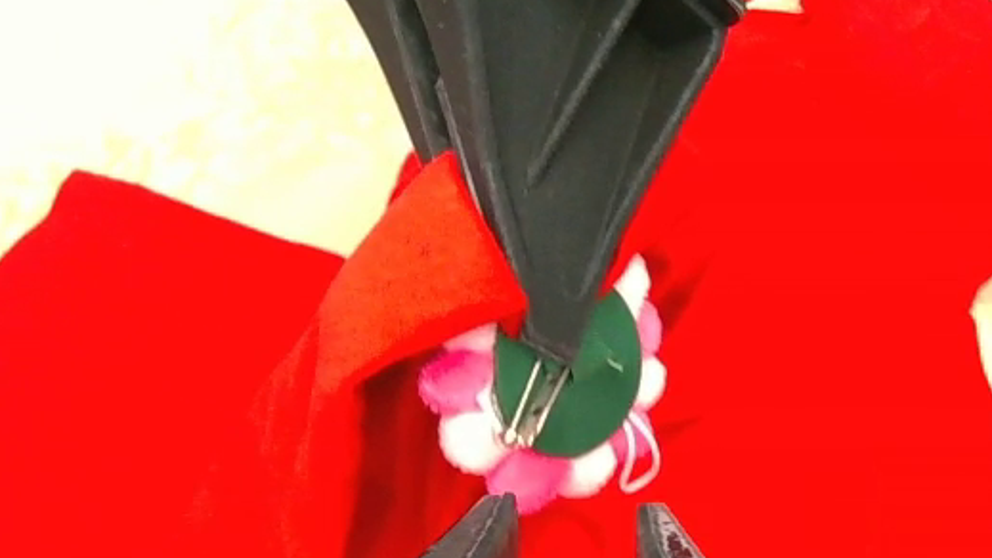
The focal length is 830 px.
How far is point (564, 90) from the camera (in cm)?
17.1
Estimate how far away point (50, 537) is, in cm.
25.0
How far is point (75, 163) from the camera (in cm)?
31.3
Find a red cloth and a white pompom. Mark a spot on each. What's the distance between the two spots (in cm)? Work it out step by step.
Red cloth: at (119, 503), depth: about 25.6 cm
White pompom: at (467, 432), depth: about 17.6 cm
Difference in the image plane: about 12.7 cm
Depth difference = 25.6 - 17.6 = 8.0 cm
Straight-line distance = sqrt(difference in the image plane^2 + depth difference^2) = sqrt(12.7^2 + 8.0^2) = 15.0 cm
